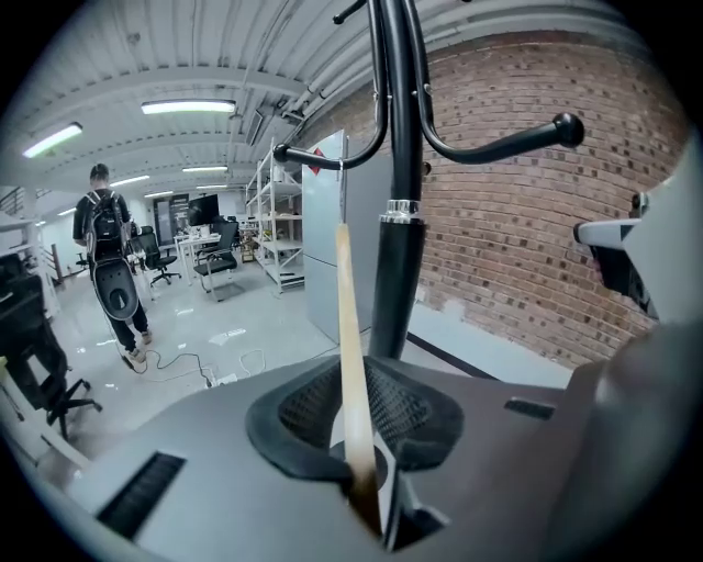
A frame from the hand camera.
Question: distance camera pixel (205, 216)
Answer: I'd say 292.2 centimetres.

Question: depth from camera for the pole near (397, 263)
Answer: The pole near (397, 263) sits about 16.1 centimetres away.

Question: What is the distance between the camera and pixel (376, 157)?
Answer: About 100.9 centimetres from the camera.

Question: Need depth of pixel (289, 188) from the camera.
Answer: 203.8 centimetres, roughly.

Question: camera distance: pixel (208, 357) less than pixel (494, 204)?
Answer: no

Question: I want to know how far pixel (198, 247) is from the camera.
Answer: It's about 236.3 centimetres away.

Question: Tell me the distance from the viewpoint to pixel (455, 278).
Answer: About 104.5 centimetres from the camera.

